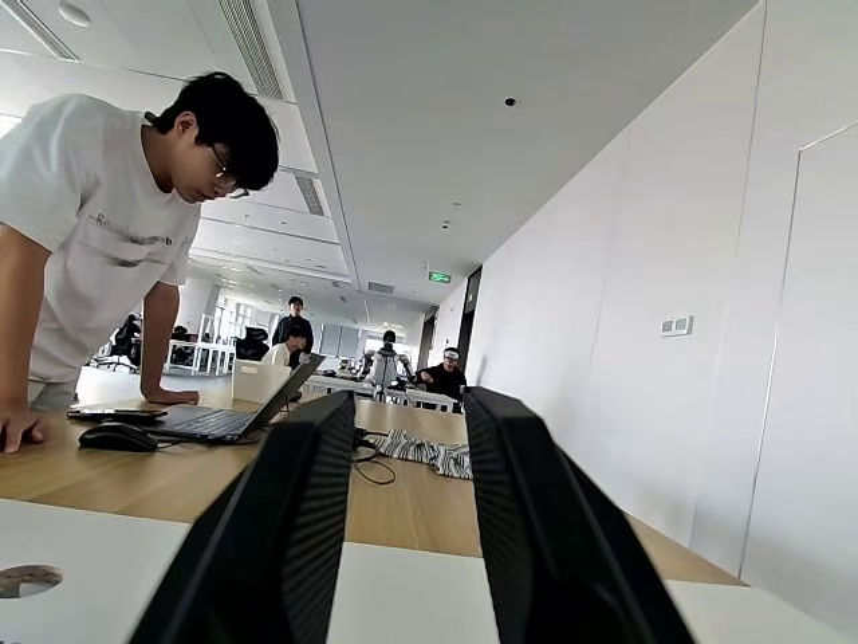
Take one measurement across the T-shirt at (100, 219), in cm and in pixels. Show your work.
Physical span ≈ 43.4 cm
Opposite edges: (77, 96), (120, 323)
Span in the image = √((120 - 77)² + (323 - 96)²) = 231 px
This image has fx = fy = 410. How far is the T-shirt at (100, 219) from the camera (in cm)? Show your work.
Distance from the camera = focal length · physical span / span in the image = 410 · 43.4 / 231 = 77.0 cm
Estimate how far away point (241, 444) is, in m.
0.74
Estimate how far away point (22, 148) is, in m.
0.65
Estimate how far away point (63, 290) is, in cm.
78.1
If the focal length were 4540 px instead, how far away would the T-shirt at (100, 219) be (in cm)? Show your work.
Distance from the camera = focal length · physical span / span in the image = 4540 · 43.4 / 231 = 853.0 cm
